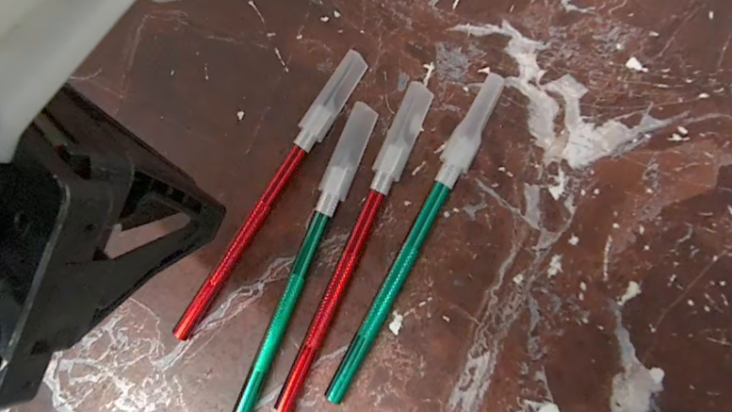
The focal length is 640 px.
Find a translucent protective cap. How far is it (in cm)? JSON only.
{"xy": [351, 71], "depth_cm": 28.8}
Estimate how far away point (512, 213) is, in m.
0.264
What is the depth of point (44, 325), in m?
0.167
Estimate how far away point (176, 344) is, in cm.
28.2
